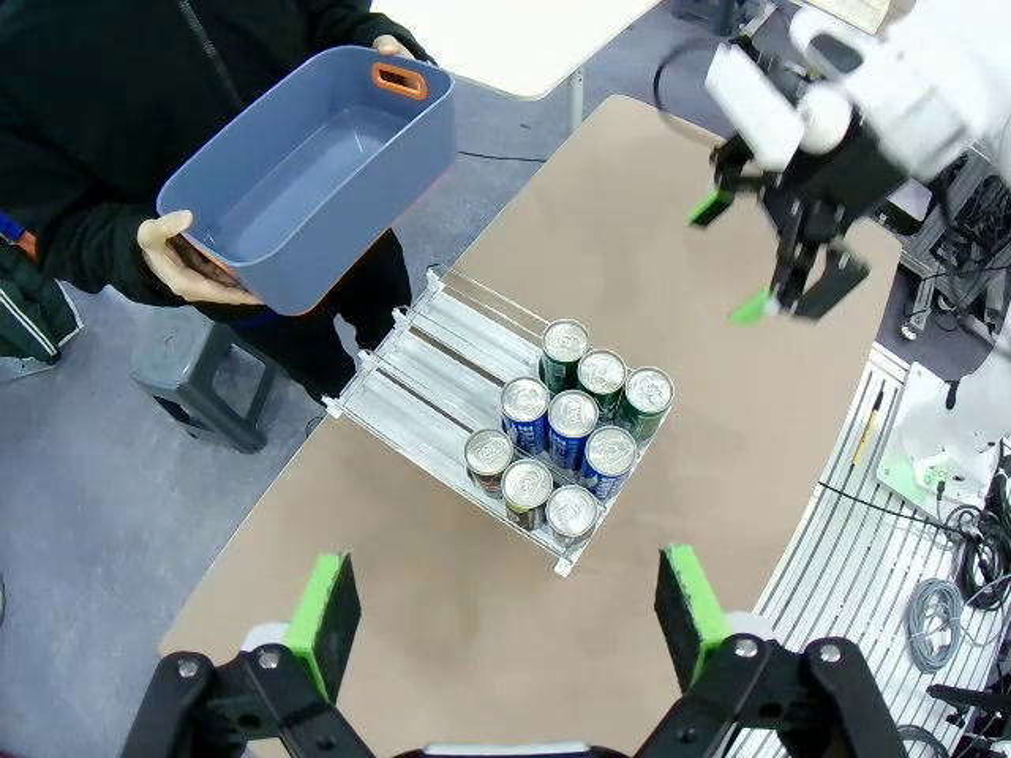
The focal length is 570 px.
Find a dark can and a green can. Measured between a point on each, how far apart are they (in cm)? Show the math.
Dark can: at (574, 409), depth ≈ 57.3 cm
Green can: at (648, 398), depth ≈ 57.4 cm
Difference across the image ≈ 7.8 cm
Depth difference = 57.4 - 57.3 = 0.1 cm
Distance = √(difference across the image² + depth difference²) = √(7.8² + 0.1²) = 7.8 cm
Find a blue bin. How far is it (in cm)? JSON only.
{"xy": [318, 166], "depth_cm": 58.7}
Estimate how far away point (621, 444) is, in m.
0.557
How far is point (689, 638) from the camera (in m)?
0.108
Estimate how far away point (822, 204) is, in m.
0.295
